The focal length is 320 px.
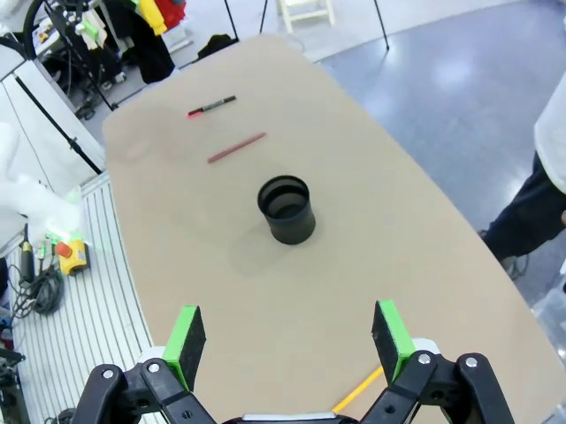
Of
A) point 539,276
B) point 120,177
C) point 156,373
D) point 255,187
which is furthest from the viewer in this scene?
point 539,276

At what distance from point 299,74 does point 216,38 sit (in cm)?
174.4

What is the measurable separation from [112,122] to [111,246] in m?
0.370

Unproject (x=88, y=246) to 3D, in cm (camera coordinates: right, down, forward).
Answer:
(-56.6, 7.7, 81.6)

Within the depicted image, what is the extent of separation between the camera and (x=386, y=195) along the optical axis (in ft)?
1.883

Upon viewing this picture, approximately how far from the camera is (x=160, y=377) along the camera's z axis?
0.303 feet

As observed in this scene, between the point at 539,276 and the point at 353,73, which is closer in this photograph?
the point at 539,276

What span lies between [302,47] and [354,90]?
70.4 centimetres

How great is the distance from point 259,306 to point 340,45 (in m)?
2.409

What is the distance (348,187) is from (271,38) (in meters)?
0.601

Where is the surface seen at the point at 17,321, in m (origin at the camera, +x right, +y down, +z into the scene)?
(-0.874, 0.331, 0.756)

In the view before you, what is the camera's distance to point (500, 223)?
96.1cm

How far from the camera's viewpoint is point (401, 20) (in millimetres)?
2320

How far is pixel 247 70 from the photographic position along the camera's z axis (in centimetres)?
82.0

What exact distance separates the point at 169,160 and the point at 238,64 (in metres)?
0.357

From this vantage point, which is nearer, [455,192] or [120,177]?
[120,177]

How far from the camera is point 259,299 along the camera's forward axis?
1.741ft

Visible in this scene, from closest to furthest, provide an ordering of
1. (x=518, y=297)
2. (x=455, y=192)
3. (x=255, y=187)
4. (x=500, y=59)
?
1. (x=518, y=297)
2. (x=255, y=187)
3. (x=455, y=192)
4. (x=500, y=59)

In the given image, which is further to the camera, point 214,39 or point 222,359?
point 214,39

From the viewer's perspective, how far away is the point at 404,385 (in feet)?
0.266

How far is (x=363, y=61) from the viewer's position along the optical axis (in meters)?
2.161

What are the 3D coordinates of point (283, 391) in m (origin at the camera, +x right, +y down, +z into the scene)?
(0.000, 0.268, 0.454)

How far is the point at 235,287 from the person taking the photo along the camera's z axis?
0.547m
